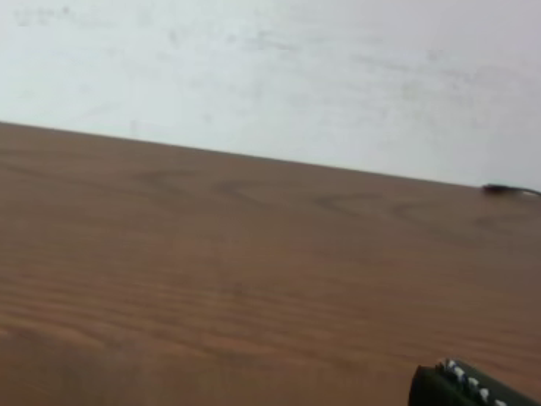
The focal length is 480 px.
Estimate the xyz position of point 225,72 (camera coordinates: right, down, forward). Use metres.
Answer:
(-0.057, -0.157, 0.578)

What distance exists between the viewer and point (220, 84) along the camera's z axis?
1.915 feet

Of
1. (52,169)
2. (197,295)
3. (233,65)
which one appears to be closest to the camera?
(197,295)

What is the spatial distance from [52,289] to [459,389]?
12.43 inches

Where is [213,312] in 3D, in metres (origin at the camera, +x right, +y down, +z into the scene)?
(-0.044, 0.083, 0.355)

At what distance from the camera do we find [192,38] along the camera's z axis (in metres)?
0.554

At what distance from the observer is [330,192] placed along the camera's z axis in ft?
1.927

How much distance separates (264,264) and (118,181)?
0.630ft

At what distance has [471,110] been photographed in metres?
0.648

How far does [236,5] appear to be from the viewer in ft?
1.788

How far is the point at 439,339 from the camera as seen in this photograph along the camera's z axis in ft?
1.287

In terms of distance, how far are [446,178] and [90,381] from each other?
1.833 feet

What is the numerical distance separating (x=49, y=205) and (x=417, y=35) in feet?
1.499

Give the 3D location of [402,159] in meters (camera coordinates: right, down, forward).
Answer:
(0.171, -0.058, 0.667)

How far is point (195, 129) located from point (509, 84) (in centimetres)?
39.1

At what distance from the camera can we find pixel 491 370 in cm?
37.6

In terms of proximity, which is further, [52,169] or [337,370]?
[52,169]

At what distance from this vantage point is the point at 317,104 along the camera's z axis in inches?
24.18

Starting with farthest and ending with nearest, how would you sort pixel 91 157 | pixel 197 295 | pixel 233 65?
pixel 233 65 > pixel 91 157 > pixel 197 295

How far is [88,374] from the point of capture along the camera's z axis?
0.279m

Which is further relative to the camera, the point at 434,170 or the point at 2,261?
the point at 434,170

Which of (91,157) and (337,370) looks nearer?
(337,370)

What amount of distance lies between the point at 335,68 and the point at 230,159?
0.166 meters
